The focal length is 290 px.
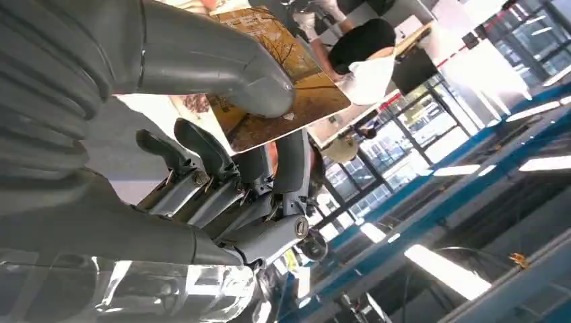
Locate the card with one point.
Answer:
(312, 98)

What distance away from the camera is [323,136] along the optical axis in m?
2.571

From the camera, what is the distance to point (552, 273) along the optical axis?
1.769m

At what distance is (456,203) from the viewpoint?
3105 mm
